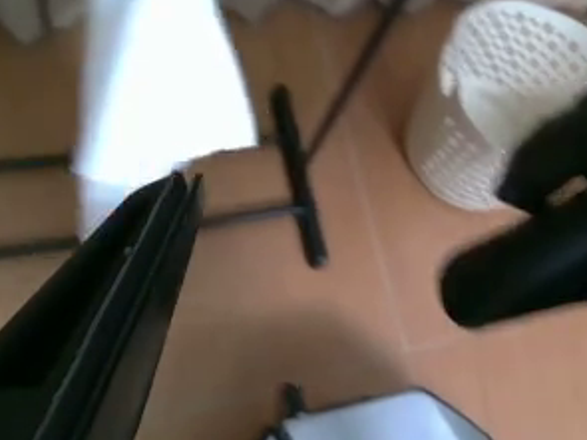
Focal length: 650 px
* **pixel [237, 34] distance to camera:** 5ft
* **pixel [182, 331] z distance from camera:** 4ft
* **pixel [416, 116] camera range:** 4ft
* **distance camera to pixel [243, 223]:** 4ft
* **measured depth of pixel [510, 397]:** 4ft
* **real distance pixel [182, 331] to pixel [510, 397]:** 2ft
